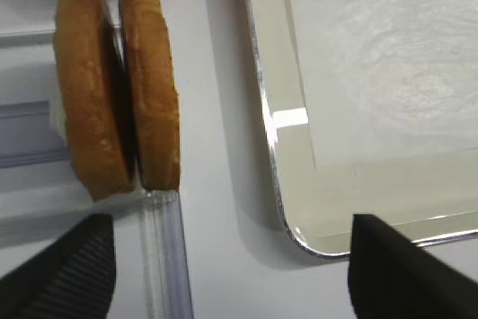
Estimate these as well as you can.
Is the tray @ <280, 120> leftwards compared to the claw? nope
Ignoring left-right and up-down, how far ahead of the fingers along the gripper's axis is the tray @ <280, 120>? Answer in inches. 6.3 inches ahead.
